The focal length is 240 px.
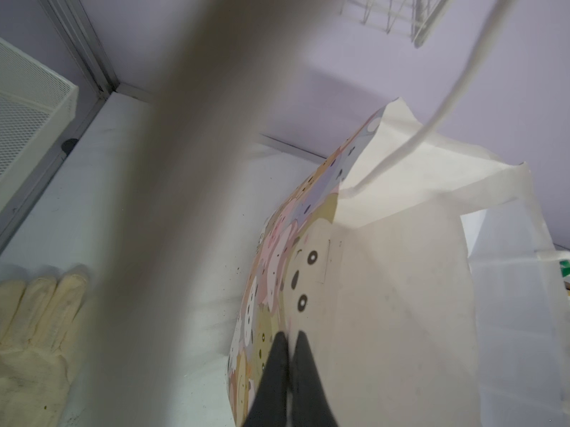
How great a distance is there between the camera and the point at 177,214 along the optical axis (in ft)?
1.26

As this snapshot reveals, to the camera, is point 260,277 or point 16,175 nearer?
point 260,277

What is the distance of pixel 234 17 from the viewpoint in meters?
0.31

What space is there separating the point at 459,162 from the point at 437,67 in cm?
19.9

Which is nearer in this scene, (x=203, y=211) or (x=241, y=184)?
(x=203, y=211)

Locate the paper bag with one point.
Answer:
[399, 295]

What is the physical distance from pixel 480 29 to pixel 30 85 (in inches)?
17.95

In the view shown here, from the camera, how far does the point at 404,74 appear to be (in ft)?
1.01

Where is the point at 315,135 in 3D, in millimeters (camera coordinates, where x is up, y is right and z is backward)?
(139, 57, -450)

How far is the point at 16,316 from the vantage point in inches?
11.85

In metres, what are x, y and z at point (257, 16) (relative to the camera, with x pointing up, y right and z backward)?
(0.232, -0.034, -0.299)

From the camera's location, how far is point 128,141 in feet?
1.34

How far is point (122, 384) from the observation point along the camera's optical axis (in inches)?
12.03

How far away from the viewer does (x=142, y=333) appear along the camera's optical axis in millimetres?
326

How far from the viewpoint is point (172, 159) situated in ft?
1.36

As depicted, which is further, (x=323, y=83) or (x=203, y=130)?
(x=203, y=130)

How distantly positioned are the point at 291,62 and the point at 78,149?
357 millimetres

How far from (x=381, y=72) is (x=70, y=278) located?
1.580ft
